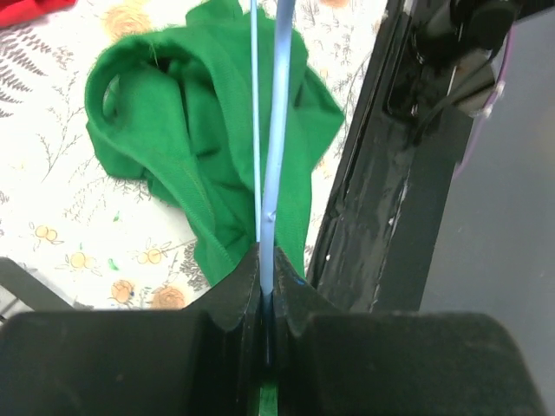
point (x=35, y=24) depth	28.9 centimetres
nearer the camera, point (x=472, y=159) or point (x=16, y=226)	point (x=16, y=226)
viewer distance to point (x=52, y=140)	28.4 centimetres
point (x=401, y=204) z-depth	36.8 centimetres
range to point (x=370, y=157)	36.6 centimetres
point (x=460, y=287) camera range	37.8 centimetres
